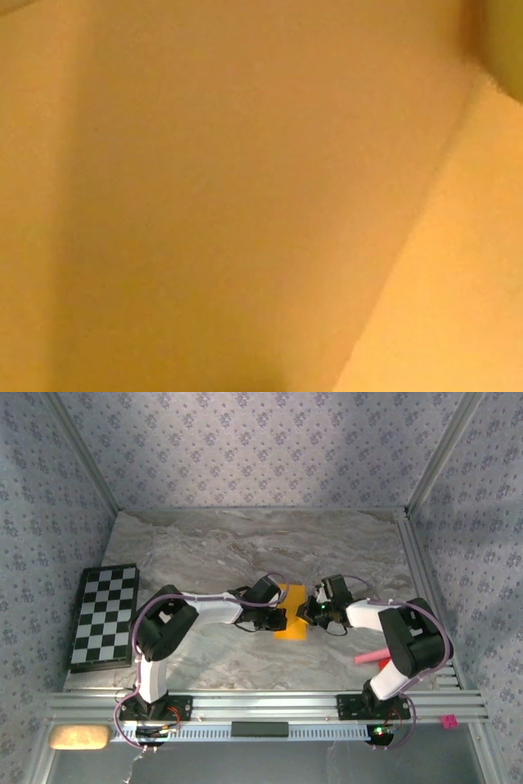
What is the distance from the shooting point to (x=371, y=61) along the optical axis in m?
0.088

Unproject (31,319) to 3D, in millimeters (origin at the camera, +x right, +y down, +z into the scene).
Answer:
(-21, 11, 73)

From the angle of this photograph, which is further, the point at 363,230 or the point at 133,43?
the point at 363,230

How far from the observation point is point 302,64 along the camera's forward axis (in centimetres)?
8.2

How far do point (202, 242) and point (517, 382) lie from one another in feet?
0.200

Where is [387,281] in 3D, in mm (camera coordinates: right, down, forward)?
(15, 10, 97)

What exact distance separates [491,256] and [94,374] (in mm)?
56

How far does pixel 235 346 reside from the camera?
86 mm

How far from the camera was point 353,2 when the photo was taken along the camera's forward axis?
0.277 ft

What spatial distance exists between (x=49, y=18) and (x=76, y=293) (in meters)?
0.025

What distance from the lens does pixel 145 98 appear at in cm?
7.4

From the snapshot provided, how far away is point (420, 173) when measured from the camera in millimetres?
96

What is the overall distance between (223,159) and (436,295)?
1.53 inches

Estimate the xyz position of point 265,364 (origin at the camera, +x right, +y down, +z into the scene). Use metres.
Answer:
(0.000, 0.019, 0.090)

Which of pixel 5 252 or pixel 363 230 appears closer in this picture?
pixel 5 252

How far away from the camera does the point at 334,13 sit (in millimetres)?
83

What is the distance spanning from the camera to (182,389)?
0.084 metres

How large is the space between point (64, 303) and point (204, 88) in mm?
24

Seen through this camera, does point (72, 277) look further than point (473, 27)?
No

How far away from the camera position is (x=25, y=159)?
6.9cm
